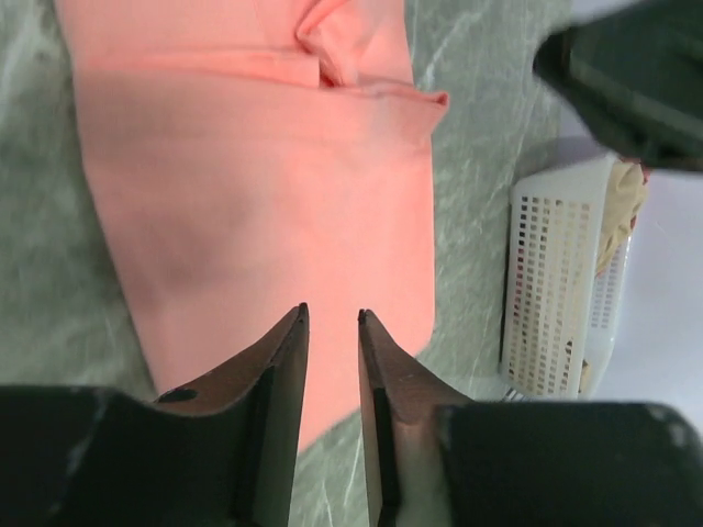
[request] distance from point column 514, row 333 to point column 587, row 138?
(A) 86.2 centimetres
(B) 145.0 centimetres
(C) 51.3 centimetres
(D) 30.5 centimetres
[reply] D
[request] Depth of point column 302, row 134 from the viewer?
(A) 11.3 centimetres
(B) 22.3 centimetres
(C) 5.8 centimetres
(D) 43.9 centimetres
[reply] B
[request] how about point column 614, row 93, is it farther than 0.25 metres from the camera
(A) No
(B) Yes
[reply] A
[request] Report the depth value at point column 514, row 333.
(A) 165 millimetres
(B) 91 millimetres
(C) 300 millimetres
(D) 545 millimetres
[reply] D
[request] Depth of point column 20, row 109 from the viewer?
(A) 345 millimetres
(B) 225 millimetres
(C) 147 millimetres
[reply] C
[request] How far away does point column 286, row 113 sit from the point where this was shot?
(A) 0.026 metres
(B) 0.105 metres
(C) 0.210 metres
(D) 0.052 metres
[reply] C
